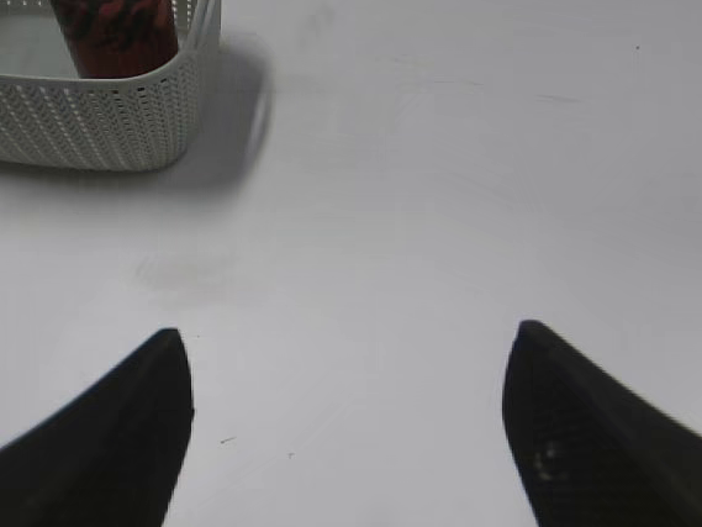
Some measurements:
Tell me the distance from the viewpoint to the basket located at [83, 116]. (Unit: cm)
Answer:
Somewhere near 29.4 cm.
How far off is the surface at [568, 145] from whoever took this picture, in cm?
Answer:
36.0 cm or so.
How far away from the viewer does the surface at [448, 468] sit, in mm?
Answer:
The camera is 275 mm from the surface at [448, 468].
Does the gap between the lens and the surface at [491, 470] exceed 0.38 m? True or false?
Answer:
False.
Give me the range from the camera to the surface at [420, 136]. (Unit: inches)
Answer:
Estimated at 14.3 in.
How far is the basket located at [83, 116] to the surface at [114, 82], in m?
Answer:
About 0.030 m apart.
